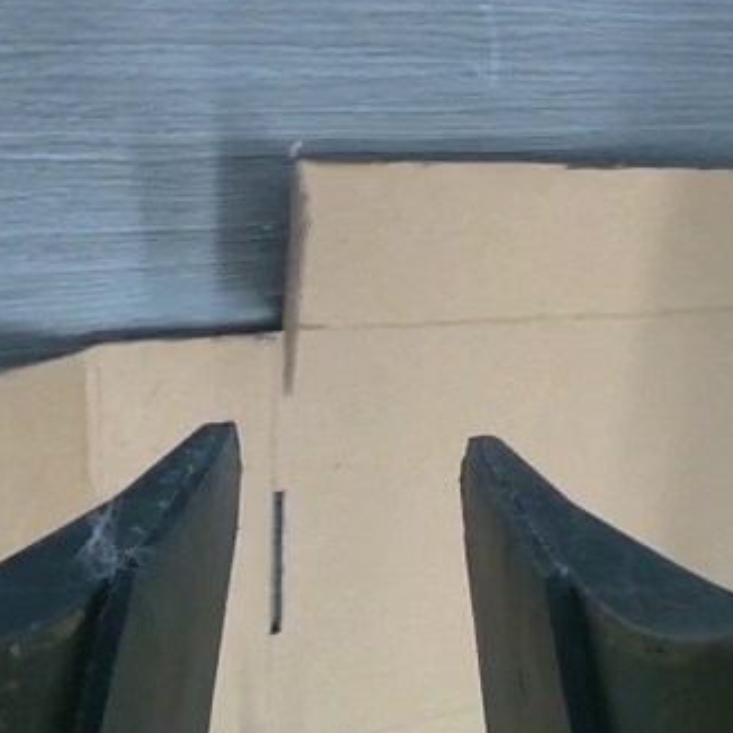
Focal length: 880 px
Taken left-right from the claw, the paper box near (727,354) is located 6.6 inches to the right.
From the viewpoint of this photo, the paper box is 15.3 inches away.
